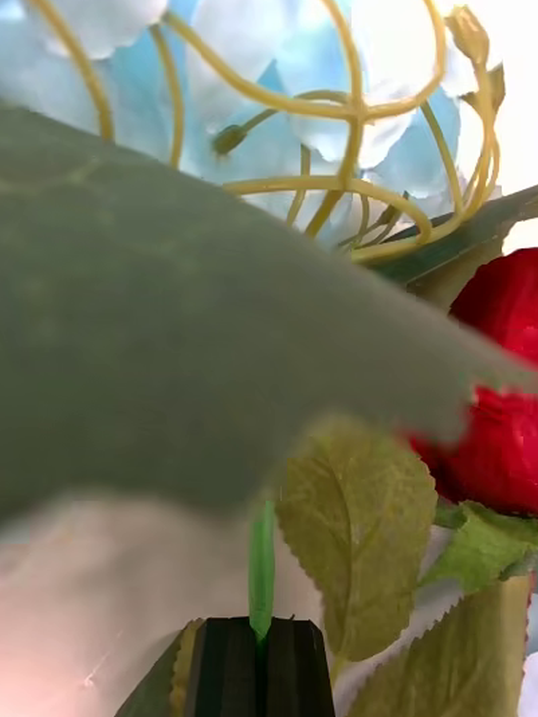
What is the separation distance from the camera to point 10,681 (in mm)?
99

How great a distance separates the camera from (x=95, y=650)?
0.347ft

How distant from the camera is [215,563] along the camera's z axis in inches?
4.70

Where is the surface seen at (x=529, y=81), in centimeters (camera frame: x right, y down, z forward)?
(10.9, -11.7, 22.3)

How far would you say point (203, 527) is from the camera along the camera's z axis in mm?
121

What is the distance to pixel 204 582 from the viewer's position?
11.7 cm

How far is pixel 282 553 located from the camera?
12.4 centimetres

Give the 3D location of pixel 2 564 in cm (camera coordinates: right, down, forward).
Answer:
(-5.4, 4.2, 10.4)

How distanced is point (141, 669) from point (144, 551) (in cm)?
2.4

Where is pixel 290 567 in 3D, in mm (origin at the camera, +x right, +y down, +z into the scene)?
(5, 49, 122)

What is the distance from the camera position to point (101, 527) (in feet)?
0.371

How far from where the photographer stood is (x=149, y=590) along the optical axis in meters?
0.113

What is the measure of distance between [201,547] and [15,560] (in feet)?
0.129

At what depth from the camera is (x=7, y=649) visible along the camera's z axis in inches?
3.95

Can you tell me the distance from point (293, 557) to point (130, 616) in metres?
0.038
